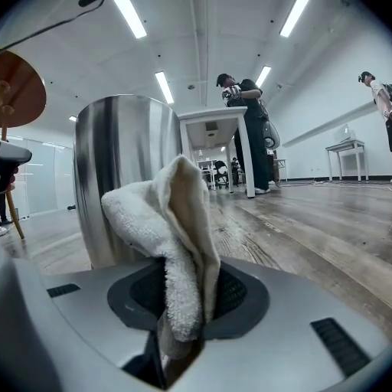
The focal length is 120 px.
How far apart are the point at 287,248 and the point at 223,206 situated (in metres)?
0.547

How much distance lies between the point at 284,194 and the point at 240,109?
80.9cm

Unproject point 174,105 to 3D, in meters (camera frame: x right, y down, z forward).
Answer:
(-0.819, -3.612, 3.850)

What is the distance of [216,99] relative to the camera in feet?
12.044

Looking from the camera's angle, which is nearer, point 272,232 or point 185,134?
point 272,232

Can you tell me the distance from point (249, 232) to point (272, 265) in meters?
0.145

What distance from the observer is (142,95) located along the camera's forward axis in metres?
3.054

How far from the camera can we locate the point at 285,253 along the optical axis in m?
0.177

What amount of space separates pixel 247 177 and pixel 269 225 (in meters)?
0.655

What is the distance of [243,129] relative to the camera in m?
0.853

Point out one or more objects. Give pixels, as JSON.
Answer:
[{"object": "cloth", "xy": [172, 238]}, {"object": "bin", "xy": [124, 172]}]

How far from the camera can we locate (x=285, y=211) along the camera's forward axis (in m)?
0.430

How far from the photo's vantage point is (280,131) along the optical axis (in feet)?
12.300

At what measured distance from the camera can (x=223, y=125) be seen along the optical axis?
0.971 m

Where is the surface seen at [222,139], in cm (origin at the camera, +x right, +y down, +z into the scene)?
(32.6, -69.2, 131.3)

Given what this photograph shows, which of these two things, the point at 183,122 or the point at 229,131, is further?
the point at 229,131

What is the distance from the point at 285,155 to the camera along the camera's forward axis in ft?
13.039
